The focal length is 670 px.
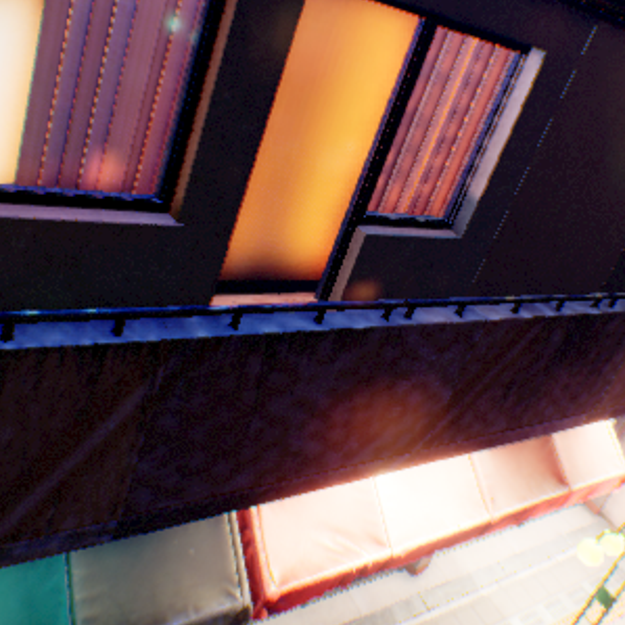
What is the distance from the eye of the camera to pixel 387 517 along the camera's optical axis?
6.05 m

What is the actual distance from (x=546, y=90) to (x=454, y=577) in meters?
7.04

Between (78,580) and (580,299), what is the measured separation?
149 inches

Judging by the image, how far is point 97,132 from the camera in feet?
12.7

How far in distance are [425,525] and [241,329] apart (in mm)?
3968

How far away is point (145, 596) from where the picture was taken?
4879 millimetres

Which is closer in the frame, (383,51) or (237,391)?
(237,391)

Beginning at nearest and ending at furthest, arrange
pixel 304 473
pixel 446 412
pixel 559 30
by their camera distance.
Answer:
1. pixel 304 473
2. pixel 446 412
3. pixel 559 30

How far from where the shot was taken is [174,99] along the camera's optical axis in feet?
13.1

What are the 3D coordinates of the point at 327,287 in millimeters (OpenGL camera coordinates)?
(130, 220, -5326)

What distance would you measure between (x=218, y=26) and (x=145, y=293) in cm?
171

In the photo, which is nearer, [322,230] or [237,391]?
[237,391]

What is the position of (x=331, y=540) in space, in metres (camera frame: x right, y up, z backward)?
(0.18, -1.87, -5.84)

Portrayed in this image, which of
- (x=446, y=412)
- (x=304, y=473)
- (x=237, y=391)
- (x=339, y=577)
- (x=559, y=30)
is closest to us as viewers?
(x=237, y=391)

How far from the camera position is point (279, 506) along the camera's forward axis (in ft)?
18.5

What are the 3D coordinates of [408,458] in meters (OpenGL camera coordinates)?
(0.65, -0.94, -4.53)

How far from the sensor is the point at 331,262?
564 cm

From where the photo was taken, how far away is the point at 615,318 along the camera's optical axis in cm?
488

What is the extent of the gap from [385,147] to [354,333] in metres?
1.88

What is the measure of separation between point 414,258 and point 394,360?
1.88 m

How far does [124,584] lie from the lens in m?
4.83

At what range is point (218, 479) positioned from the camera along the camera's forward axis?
11.7 feet

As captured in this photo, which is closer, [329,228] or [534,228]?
[329,228]
